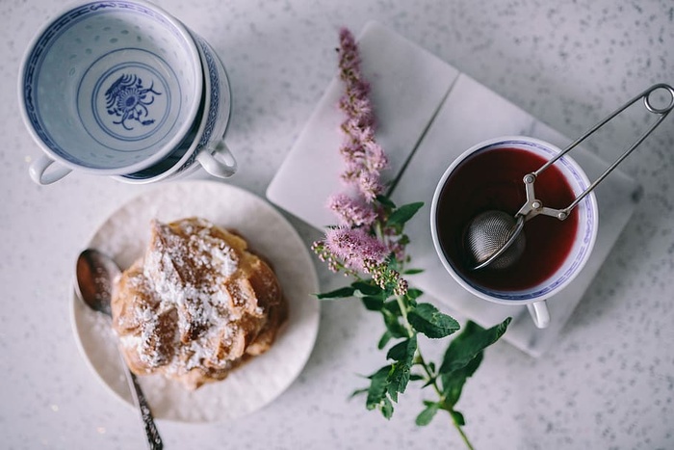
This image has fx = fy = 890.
(1) What's the z-distance of the white ceramic plate at (263, 241) from the camera?
Solution: 552 millimetres.
(2) Measured side to side, is the white ceramic plate at (263, 241) larger than 85 millimetres? (yes/no)
Solution: Yes.
(3) What's the grasp width for the white teacup at (540, 232)?
Solution: 95 millimetres.
